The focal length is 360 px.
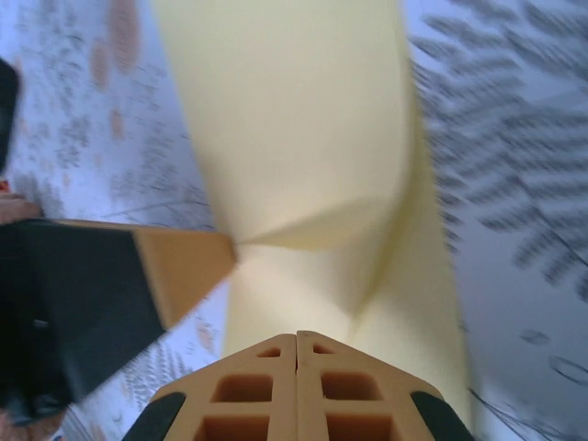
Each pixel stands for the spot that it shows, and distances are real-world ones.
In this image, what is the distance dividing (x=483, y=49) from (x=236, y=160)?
3.53 inches

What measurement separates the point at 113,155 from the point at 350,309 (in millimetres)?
185

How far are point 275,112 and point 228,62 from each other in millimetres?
30

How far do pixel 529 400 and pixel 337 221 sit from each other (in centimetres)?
6.3

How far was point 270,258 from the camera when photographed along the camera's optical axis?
0.135m

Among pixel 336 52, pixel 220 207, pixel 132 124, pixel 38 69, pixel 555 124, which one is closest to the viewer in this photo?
pixel 555 124

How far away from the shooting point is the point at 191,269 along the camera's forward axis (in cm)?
12.9

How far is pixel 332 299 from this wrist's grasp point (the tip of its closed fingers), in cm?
2.7

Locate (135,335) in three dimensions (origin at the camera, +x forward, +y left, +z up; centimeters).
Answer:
(11.7, 5.2, -3.8)

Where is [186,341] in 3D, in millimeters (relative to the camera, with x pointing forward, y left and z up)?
(199, 60, -67)

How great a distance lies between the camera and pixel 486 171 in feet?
0.255

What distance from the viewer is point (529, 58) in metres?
0.069

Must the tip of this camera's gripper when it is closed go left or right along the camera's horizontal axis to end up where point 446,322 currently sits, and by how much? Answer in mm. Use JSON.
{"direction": "right", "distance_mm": 38}

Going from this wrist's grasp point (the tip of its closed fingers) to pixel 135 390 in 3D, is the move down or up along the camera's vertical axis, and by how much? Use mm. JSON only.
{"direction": "down", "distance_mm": 101}

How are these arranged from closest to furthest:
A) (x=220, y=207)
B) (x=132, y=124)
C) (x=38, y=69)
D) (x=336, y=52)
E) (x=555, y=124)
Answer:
(x=555, y=124) < (x=336, y=52) < (x=220, y=207) < (x=132, y=124) < (x=38, y=69)

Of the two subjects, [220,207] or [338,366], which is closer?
[338,366]

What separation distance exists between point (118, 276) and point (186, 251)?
2.3 centimetres

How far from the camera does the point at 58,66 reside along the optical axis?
0.268 metres

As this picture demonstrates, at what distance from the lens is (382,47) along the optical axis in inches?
3.50

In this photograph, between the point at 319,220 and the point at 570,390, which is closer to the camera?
the point at 570,390

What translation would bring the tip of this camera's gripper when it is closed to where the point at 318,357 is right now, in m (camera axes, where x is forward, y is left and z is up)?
(-0.017, -0.004, 0.005)

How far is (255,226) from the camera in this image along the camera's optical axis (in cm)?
13.7

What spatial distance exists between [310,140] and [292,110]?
1.2cm

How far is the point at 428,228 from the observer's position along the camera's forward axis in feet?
0.293

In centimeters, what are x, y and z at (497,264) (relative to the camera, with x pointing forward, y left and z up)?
(8.0, -4.5, -1.0)

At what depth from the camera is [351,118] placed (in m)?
0.099
